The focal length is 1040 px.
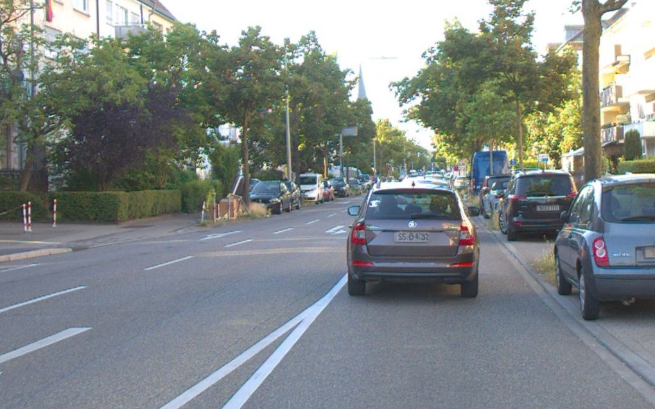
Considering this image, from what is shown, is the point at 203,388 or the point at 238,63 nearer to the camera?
the point at 203,388

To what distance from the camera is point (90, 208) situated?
38.3 meters

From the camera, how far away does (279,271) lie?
16891 mm

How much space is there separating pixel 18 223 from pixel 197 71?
9797mm

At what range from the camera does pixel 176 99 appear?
45.5m

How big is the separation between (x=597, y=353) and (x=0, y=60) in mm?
38343

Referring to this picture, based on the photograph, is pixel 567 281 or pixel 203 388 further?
pixel 567 281

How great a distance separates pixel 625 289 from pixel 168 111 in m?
29.8

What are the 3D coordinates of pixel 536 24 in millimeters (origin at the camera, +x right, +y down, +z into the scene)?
(6362, -5245, 31200)

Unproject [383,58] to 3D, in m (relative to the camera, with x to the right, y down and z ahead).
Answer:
(3.13, -7.78, 57.48)

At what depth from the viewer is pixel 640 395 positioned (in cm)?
750

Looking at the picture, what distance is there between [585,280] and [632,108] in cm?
6259

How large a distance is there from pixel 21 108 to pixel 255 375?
1464 inches

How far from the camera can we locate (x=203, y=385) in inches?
306

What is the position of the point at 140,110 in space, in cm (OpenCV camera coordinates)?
(-665, -319, 3722)

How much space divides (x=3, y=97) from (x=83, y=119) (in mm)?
3583

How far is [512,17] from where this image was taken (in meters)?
31.9

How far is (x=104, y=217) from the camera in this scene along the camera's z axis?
126 ft

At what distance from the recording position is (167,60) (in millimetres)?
44150

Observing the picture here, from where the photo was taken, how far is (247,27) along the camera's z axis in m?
44.8

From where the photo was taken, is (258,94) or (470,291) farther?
(258,94)

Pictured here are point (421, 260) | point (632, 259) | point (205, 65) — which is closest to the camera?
point (632, 259)

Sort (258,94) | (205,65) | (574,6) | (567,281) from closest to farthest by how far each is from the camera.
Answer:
(567,281) < (574,6) < (258,94) < (205,65)
